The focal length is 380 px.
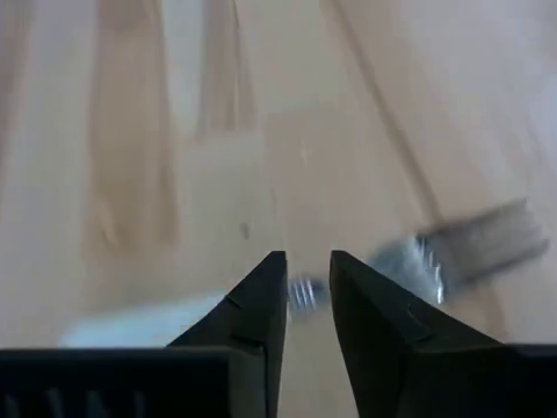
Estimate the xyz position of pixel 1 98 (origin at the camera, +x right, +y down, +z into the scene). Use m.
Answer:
(-0.155, -0.062, 0.208)

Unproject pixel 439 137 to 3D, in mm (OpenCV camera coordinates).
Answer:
(69, -31, 160)

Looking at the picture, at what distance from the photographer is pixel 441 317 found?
0.222ft

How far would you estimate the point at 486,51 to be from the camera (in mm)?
178

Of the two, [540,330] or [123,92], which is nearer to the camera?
[540,330]

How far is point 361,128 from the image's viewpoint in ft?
0.550

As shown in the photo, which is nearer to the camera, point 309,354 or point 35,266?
point 309,354

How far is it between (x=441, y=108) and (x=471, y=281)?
79 mm

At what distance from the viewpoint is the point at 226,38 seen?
20.5 cm

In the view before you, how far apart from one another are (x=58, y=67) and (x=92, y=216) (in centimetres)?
10.6

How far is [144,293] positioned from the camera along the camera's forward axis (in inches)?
5.77

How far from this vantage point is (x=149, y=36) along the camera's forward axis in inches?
8.45

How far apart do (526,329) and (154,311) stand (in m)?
0.130

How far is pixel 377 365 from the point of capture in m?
0.072

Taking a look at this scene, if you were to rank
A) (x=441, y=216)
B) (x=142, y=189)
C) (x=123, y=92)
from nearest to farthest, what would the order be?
(x=441, y=216)
(x=142, y=189)
(x=123, y=92)

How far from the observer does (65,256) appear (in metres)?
0.158

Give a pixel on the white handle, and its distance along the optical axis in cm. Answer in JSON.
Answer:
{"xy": [137, 328], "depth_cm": 14.1}

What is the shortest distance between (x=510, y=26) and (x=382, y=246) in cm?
13.6
